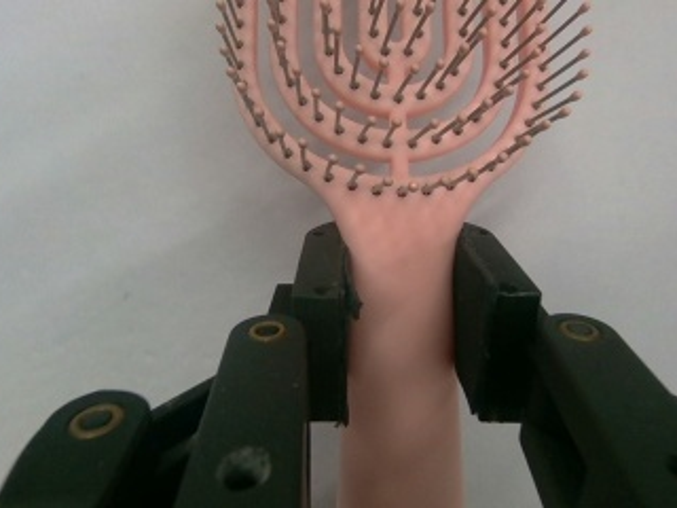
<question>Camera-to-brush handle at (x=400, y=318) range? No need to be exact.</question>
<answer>9 cm</answer>
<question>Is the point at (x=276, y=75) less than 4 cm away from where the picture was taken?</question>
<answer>no</answer>
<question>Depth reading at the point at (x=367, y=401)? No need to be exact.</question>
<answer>9 cm</answer>
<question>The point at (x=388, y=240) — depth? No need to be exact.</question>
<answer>9 cm</answer>
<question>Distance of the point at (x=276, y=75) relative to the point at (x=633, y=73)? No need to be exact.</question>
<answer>13 cm</answer>
